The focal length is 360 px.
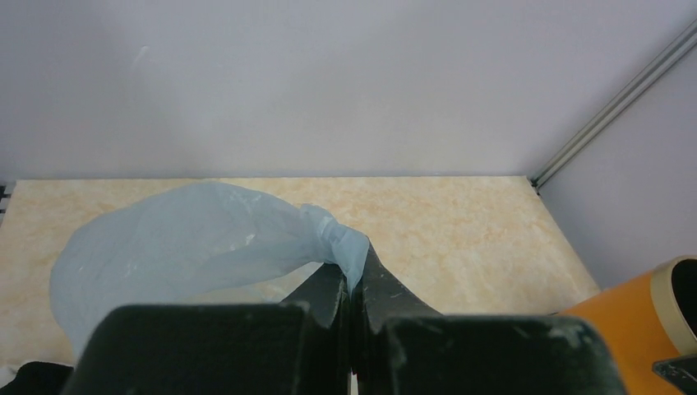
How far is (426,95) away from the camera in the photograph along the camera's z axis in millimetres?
658

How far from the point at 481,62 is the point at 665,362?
50.2 cm

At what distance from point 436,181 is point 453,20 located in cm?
39.4

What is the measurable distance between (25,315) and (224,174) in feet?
1.152

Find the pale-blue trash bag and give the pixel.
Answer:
[189, 248]

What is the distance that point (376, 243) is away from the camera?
0.698 metres

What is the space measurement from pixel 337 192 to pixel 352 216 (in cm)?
6.4

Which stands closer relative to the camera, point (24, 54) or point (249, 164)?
point (24, 54)

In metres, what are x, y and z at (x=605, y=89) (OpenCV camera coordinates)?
(0.554, -0.239, 0.775)

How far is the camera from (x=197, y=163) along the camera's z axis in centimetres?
64.7

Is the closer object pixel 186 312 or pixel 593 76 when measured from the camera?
pixel 186 312

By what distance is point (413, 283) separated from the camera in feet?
2.183

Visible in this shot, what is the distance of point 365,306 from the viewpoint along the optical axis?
0.263 feet

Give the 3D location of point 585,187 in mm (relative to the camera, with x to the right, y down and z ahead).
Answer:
(587, -26, 894)

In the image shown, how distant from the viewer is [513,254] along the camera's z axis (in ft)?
2.581

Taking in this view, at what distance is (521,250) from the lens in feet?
2.630

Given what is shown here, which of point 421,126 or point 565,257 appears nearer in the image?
point 421,126

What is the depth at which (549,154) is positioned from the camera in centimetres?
93.1
